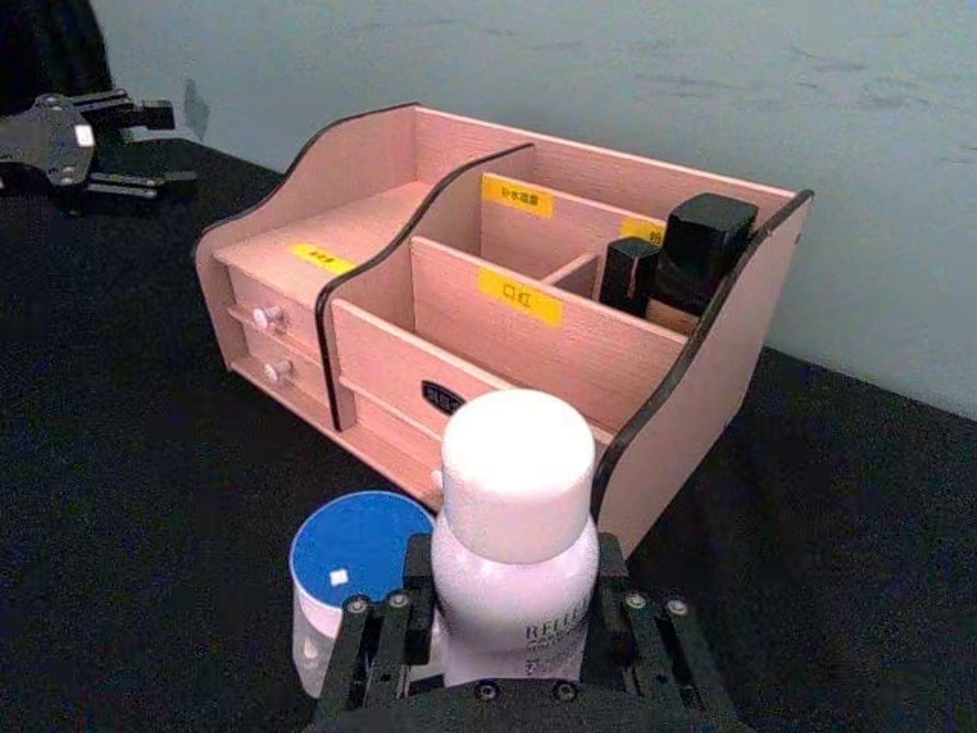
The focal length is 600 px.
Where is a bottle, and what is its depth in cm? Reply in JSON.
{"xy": [513, 541], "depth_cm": 12.4}
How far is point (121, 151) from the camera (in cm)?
77.9
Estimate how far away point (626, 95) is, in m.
0.43
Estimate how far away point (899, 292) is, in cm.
37.3
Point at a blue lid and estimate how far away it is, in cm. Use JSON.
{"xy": [351, 545], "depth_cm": 22.0}
